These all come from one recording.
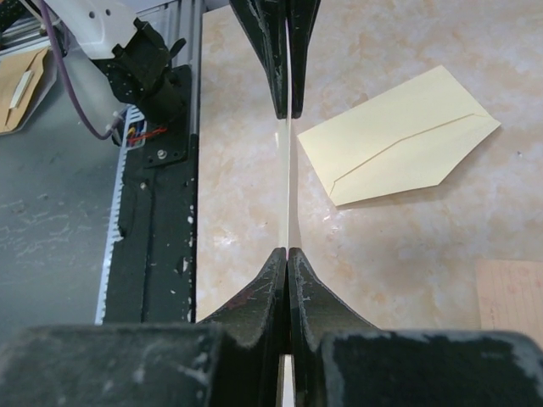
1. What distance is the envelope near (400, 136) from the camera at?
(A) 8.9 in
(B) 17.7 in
B
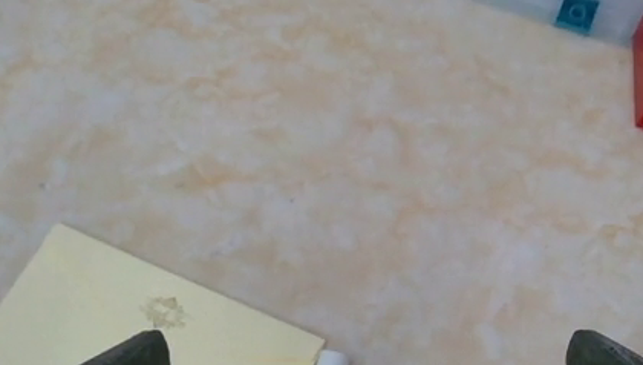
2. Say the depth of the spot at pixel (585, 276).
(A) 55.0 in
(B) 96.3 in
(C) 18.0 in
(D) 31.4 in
C
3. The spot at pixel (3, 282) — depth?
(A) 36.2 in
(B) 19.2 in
B
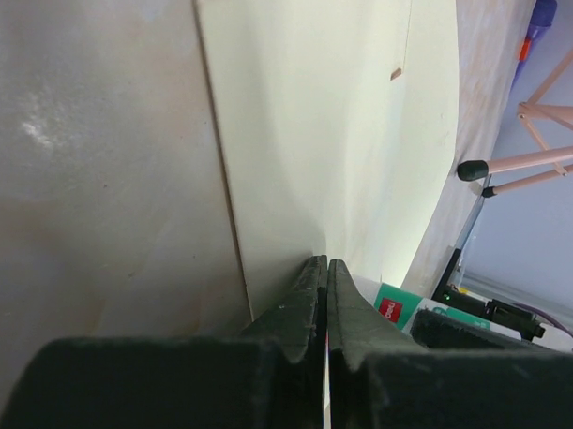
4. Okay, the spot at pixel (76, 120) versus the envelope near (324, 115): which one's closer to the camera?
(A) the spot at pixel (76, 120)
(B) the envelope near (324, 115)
A
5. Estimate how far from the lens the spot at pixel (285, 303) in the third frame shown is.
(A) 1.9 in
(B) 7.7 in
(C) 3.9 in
C
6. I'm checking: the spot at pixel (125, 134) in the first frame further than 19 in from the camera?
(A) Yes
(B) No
A
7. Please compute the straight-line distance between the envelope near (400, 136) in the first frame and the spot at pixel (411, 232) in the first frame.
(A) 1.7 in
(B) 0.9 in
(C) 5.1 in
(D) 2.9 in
C
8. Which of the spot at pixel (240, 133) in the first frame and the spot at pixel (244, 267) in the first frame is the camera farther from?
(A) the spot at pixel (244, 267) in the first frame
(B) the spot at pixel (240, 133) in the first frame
B
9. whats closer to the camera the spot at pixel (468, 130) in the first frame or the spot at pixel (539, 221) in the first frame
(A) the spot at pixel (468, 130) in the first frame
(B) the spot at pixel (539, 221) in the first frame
B
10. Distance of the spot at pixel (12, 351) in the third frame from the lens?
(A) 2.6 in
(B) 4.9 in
A
